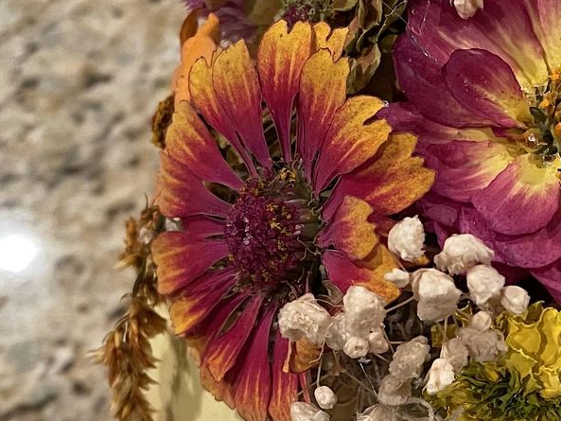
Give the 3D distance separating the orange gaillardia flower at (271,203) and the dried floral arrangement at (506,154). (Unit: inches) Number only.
1.7
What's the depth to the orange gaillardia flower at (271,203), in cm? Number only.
29.3
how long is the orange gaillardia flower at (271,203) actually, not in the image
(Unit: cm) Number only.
6.9
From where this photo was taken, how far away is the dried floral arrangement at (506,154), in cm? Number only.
29.6
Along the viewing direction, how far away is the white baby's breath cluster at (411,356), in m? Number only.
0.283
